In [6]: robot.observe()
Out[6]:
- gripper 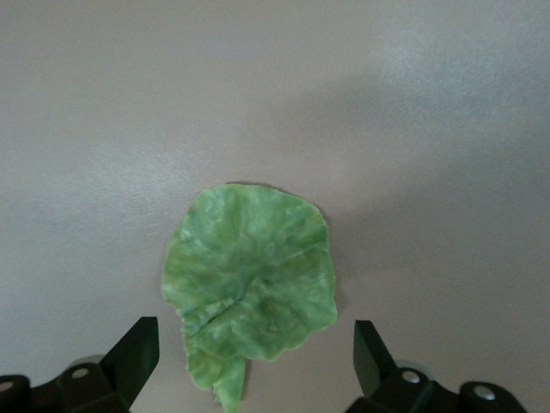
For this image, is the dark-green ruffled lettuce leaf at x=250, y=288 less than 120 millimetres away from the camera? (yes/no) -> no
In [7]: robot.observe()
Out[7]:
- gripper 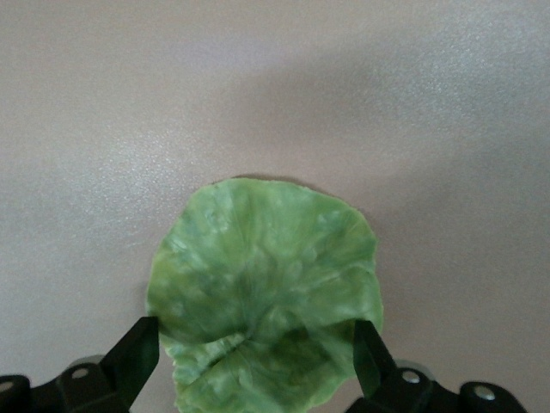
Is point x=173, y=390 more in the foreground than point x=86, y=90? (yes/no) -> no
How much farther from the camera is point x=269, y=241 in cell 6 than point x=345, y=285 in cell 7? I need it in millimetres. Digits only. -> 60
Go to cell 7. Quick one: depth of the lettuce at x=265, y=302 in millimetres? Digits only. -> 148
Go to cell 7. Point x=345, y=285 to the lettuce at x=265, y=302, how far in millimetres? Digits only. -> 36
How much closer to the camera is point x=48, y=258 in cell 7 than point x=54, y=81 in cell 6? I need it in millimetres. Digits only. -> 42
